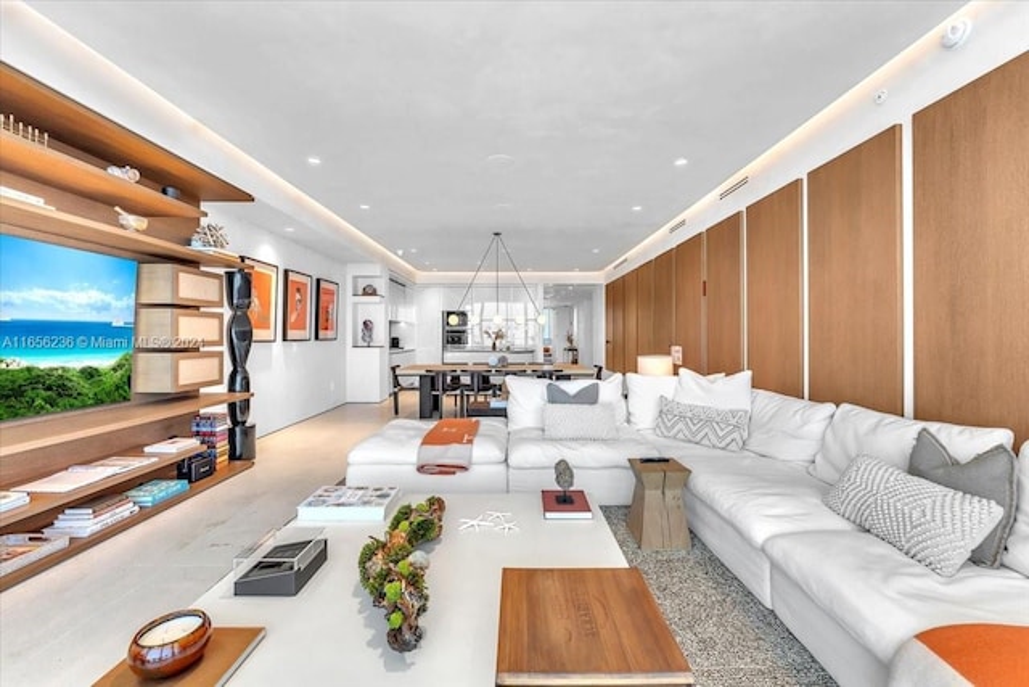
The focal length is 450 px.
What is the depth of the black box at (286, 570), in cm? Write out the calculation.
Edge pixels: (237, 577), (324, 563)
Physical span ~ 27.5 cm
Apparent span = sqrt((324 - 237)**2 + (577 - 563)**2) = 88 px
Distance = focal length * physical span / apparent span = 450 * 27.5 / 88 = 140.6 cm
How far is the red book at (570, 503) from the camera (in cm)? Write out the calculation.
Edge pixels: (541, 505), (591, 505)
Physical span ~ 22.0 cm
Apparent span = 591 - 541 = 50 px
Distance = focal length * physical span / apparent span = 450 * 22.0 / 50 = 198.0 cm
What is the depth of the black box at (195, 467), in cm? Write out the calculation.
Edge pixels: (176, 476), (215, 460)
Physical span ~ 34.5 cm
Apparent span = sqrt((215 - 176)**2 + (476 - 460)**2) = 42 px
Distance = focal length * physical span / apparent span = 450 * 34.5 / 42 = 369.6 cm
